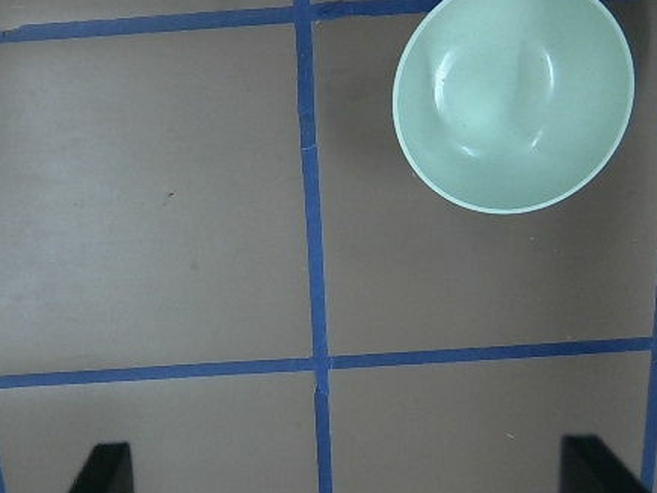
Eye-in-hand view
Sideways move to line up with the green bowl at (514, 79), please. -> Around 0.127m to the right.
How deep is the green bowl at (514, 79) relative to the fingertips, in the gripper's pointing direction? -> It's 0.292m.
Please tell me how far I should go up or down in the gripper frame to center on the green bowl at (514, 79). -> The gripper should go 0.102m up.
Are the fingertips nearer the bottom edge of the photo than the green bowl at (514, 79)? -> Yes.
